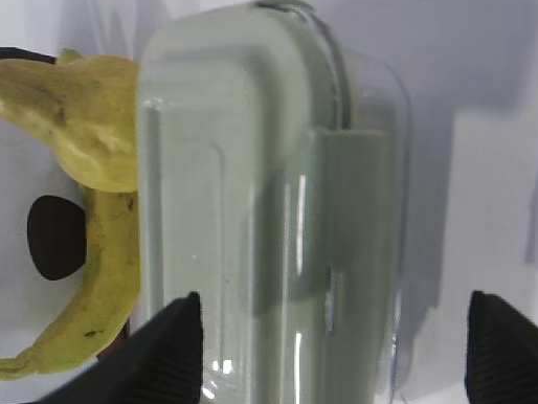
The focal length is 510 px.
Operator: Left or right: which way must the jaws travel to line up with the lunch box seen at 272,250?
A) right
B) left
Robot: B
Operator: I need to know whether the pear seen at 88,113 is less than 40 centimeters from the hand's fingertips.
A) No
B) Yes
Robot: B
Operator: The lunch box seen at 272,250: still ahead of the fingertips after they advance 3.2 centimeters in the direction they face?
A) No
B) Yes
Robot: A
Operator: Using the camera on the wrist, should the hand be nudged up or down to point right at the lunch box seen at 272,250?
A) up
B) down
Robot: A
